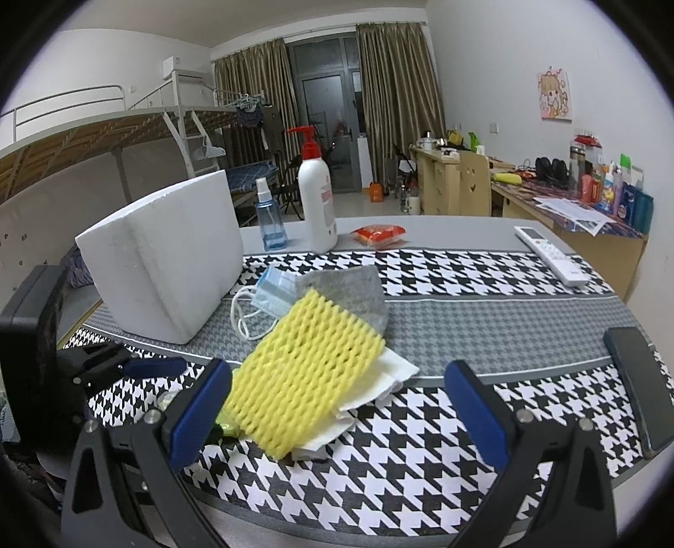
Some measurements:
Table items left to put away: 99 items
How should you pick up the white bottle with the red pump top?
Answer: Grip it around the body and keep it upright, without pressing down on the pump.
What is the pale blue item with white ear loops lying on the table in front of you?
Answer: A disposable face mask.
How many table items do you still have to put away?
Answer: I still have 99 items to put away.
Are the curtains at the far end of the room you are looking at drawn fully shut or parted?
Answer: The curtains are parted, with the glass door showing between them.
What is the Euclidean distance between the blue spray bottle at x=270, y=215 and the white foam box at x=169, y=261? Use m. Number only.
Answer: 0.224
